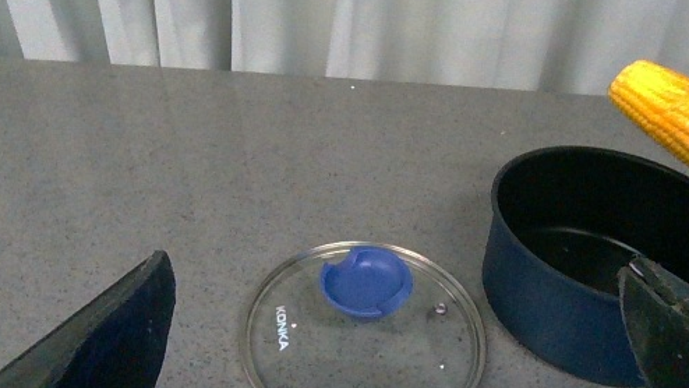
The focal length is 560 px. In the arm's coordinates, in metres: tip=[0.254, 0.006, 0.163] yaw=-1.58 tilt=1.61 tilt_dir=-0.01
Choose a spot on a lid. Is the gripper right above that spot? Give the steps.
Lid: at (364, 337)
Where the gripper would land: below the image
Offset right in the image ≈ 0.015 m
Offset up in the image ≈ 0.203 m
Image right, in the arm's axes = (cos(yaw), sin(yaw)) = (cos(-1.58), sin(-1.58)) = (-0.009, -1.000)
Image up, in the arm's axes = (-sin(yaw), cos(yaw)) = (1.000, -0.009)
Move = offset right · image right + offset up · image up = 0.015 · (-0.009, -1.000) + 0.203 · (1.000, -0.009) = (0.203, -0.017) m
Goal = tip + move = (0.254, 0.006) + (0.203, -0.017) = (0.457, -0.011) m
Distance to move = √(0.203² + (-0.017)²) = 0.204 m
Lined up (within 0.02 m)? 0.204 ≥ 0.02, so no
